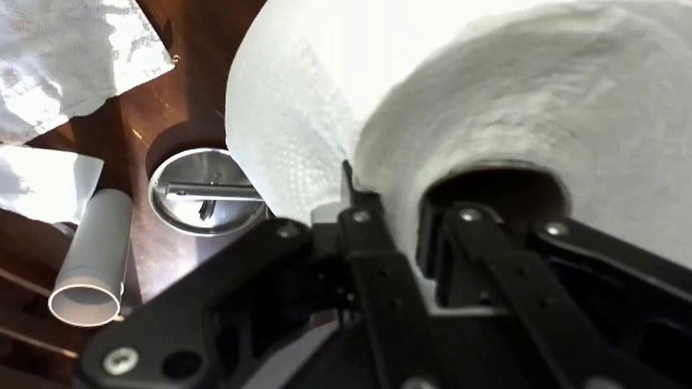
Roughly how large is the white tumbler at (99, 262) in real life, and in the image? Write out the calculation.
True size ~ 20.2 cm
Endpoints: (76, 326), (126, 194)
Size in pixels = sqrt((126 - 76)**2 + (326 - 194)**2) = 141 px
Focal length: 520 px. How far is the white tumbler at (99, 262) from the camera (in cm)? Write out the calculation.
Distance from the camera = focal length * true size / size in pixels = 520 * 20.2 / 141 = 74.5 cm
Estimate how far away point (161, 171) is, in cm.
79.3
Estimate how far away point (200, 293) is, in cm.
9.8
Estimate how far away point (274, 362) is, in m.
0.114
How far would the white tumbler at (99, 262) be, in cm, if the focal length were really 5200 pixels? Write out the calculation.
Distance from the camera = focal length * true size / size in pixels = 5200 * 20.2 / 141 = 745.0 cm
